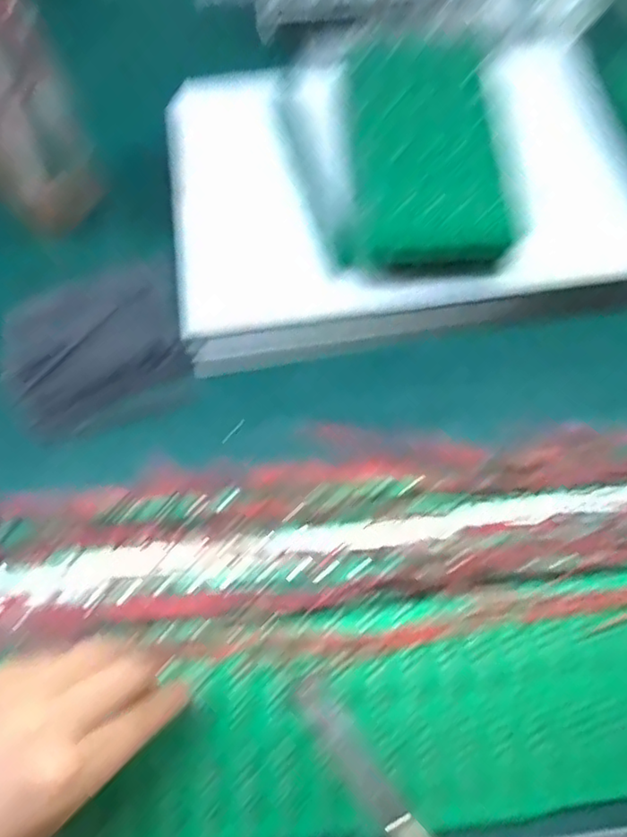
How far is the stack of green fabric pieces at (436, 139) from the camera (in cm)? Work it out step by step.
Edges: (421, 38), (421, 269)
True size ≈ 16.6 cm
Apparent size = 269 − 38 = 231 px
Focal length ≈ 610 px
Depth = focal length × true size ÷ apparent size = 610 × 16.6 ÷ 231 = 43.8 cm
